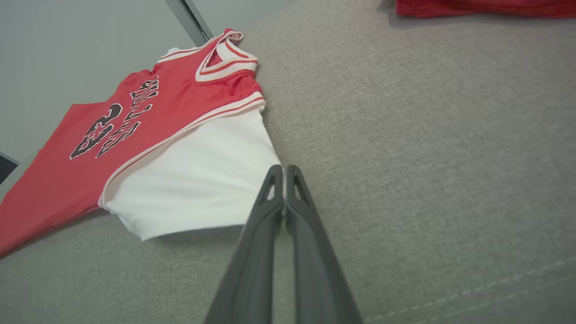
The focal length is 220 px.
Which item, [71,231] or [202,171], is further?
[71,231]

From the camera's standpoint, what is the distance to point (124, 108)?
12.38 inches

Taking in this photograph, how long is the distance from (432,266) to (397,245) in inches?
0.63

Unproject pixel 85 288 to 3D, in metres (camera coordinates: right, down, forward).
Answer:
(-0.152, 0.098, 0.158)

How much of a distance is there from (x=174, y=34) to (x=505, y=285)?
831mm

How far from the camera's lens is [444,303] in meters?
0.089

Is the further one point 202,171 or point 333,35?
point 333,35

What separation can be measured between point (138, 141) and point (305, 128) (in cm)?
17.8

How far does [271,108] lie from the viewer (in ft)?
0.619

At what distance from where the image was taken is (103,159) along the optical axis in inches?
9.20

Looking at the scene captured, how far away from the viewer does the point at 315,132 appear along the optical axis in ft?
0.520

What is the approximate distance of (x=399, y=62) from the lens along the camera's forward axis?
16.9 centimetres

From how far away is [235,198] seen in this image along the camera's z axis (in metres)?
0.137

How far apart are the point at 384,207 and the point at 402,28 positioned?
16.9 centimetres

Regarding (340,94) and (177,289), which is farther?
(340,94)

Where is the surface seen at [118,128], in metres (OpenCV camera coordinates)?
(-0.215, -0.039, 0.276)

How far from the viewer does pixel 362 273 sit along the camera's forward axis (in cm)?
10.5

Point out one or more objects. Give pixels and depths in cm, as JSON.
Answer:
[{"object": "white sleeve", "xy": [198, 180], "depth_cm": 15.3}]
